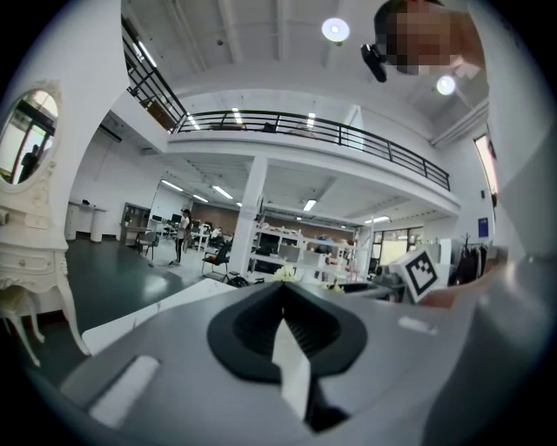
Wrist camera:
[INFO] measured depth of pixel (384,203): 348.5 centimeters
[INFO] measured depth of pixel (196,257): 429.7 centimeters
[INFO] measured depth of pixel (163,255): 334.2 centimeters
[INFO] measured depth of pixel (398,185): 206.7 centimeters
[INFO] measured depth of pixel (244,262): 193.9 centimeters
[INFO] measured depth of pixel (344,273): 206.3 centimeters
